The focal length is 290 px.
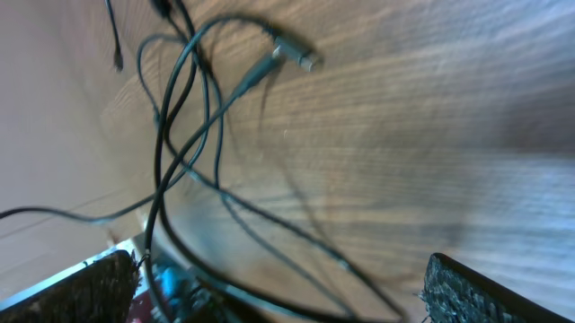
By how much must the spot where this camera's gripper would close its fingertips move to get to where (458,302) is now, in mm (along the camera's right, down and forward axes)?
(48, 4, -15)

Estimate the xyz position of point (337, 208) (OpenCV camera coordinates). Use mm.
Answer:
(35, 32, 194)

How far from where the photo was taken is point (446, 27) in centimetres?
10.7

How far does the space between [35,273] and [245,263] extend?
0.728 meters

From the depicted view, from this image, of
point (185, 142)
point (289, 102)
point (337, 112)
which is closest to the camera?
point (337, 112)

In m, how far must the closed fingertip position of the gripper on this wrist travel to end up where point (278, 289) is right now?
0.255

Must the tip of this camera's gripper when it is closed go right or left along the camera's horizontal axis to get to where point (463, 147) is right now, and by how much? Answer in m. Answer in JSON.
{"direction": "right", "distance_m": 0.074}

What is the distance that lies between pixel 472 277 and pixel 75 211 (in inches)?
38.17

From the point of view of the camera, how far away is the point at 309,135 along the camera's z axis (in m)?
0.187

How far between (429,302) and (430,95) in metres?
0.079

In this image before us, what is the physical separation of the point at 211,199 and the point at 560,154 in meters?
0.338

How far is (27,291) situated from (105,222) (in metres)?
0.230

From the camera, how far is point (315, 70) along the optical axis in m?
0.163

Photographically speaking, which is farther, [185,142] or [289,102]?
[185,142]

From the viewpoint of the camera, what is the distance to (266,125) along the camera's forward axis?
218 millimetres

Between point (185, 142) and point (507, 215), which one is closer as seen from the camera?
point (507, 215)

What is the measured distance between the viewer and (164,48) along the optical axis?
302 mm

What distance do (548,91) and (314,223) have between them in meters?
0.160

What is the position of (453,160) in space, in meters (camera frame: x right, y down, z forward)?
(0.072, 0.000, 0.125)

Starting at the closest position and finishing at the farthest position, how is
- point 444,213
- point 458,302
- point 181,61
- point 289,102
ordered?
point 458,302
point 444,213
point 289,102
point 181,61

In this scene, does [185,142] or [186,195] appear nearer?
[185,142]

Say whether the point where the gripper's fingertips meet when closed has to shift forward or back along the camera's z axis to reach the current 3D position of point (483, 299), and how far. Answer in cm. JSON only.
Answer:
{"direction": "back", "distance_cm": 2.5}

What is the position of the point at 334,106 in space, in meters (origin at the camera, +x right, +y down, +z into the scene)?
(0.028, -0.030, 0.162)

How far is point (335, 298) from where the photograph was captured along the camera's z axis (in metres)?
0.241

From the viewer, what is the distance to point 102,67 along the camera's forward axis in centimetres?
55.5

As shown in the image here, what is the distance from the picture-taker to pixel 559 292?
0.114m

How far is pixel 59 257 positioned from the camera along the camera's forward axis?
0.782 meters
